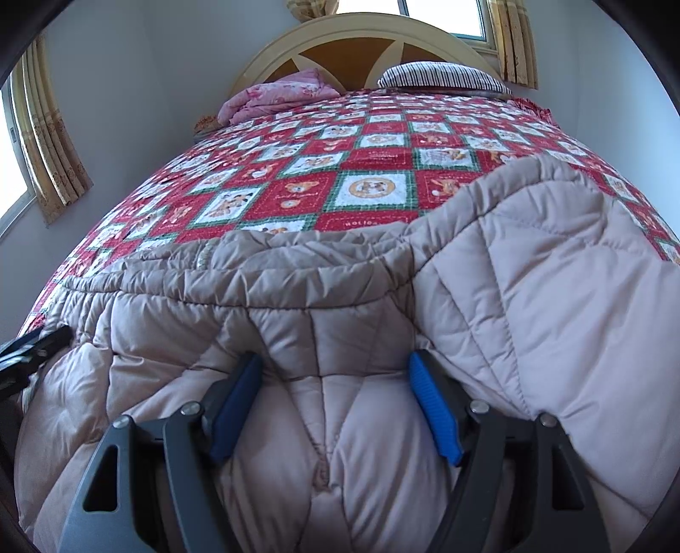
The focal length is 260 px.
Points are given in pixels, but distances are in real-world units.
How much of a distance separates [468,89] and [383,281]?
4.271ft

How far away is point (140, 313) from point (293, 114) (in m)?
0.99

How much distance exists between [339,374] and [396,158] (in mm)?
308

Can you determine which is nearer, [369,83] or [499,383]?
[499,383]

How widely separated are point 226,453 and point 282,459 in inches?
0.84

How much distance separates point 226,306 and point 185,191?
40.8cm

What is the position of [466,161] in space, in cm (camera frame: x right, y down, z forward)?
(18.2, -17.2, 28.5)

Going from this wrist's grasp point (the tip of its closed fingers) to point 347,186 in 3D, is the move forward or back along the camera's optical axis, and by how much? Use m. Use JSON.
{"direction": "forward", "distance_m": 0.151}

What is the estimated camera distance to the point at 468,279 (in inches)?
4.04

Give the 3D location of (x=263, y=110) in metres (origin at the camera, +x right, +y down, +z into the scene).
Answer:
(-0.328, -0.863, 1.010)

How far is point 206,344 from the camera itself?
11.2 cm

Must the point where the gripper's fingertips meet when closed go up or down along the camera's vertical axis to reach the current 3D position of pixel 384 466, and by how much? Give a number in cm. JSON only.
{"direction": "down", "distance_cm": 2.1}

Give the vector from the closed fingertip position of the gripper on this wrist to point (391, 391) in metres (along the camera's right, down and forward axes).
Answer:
(0.024, 0.006, -0.030)

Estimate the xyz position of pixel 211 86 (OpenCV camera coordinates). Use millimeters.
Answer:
(-853, -1449, 1289)

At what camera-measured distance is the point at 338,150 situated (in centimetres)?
37.8

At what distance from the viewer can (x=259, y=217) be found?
268mm

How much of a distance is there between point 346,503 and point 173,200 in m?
0.49

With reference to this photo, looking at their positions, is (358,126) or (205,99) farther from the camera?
(205,99)

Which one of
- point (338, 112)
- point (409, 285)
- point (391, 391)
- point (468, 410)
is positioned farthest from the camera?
point (338, 112)

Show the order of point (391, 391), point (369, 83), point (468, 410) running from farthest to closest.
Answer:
point (369, 83)
point (391, 391)
point (468, 410)

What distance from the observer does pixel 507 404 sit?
75 millimetres

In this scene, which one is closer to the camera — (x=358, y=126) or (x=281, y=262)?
(x=281, y=262)

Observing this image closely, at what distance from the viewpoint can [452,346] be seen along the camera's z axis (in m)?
0.10

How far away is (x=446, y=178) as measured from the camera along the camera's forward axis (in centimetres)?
26.1

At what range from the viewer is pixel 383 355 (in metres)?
0.11

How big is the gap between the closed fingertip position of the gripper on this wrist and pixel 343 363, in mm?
20

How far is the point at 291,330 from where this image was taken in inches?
4.35
